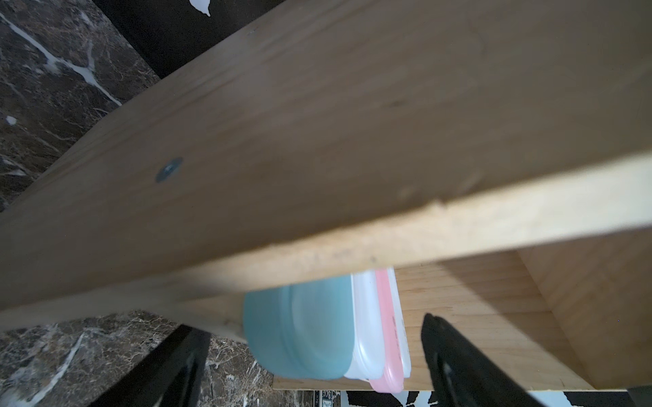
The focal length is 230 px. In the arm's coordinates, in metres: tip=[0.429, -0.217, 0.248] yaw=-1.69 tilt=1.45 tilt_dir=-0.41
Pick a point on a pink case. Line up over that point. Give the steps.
Pink case: at (390, 382)
Going straight down, the gripper lands at: (320, 326)
Gap right in the image ~ 0.145 m
Gap up in the image ~ 0.001 m
Image right, in the arm's axes = (cos(yaw), sin(yaw)) = (cos(-1.69), sin(-1.69)) = (-0.119, -0.993)
Image up, in the arm's axes = (-sin(yaw), cos(yaw)) = (0.993, -0.119)
Move = gap right * image right + gap up * image up = 0.145 * (-0.119, -0.993) + 0.001 * (0.993, -0.119) = (-0.016, -0.144) m
Target = tip + move = (0.429, -0.217) + (-0.016, -0.144) = (0.413, -0.361) m
Distance to move = sqrt((-0.016)**2 + (-0.144)**2) = 0.145 m
Lined up to begin with (within 0.02 m)? 0.145 >= 0.02, so no
